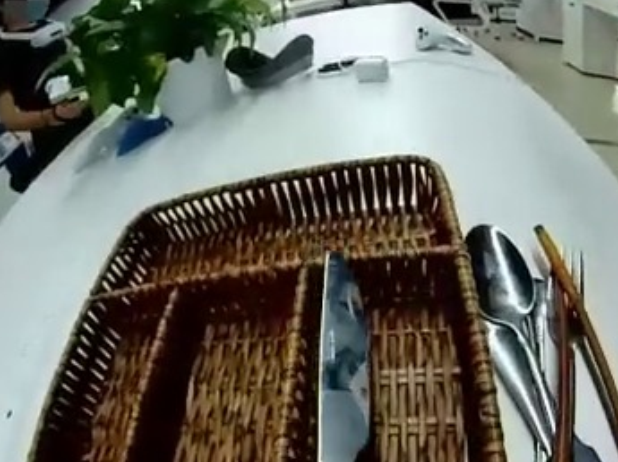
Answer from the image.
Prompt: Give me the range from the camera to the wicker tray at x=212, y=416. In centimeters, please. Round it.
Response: about 20cm

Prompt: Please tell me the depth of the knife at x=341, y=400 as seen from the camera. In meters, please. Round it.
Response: about 0.13m

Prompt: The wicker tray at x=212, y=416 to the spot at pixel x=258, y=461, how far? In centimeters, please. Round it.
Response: about 4cm

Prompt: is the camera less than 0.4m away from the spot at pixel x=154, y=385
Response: yes

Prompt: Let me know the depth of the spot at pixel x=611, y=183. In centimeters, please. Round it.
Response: about 28cm

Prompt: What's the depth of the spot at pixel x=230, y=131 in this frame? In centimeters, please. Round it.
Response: about 55cm

